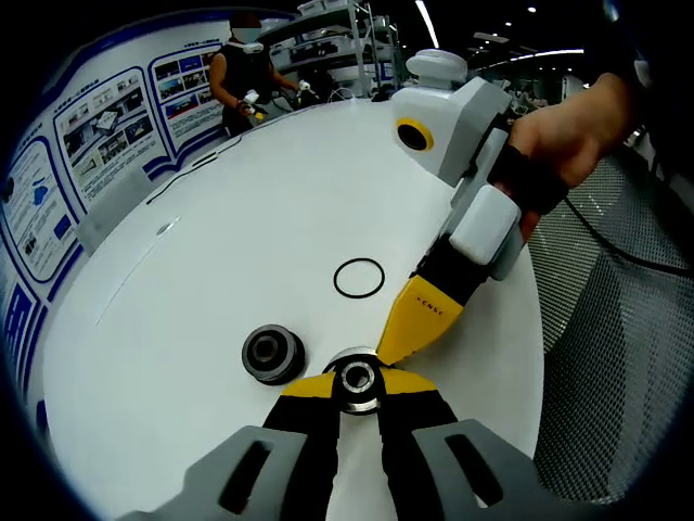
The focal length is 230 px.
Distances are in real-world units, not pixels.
The direct distance between the spot at pixel (346,87) and the spot at pixel (225,404) works out to 2.67 metres.
The spot at pixel (225,404) appears at a camera distance of 0.13 metres.
Subtracting the depth of the spot at pixel (512,341) from that of the spot at pixel (397,278) gives 0.06 metres.
Of the spot at pixel (248,101) and the spot at pixel (335,229), nearest the camera position is the spot at pixel (335,229).
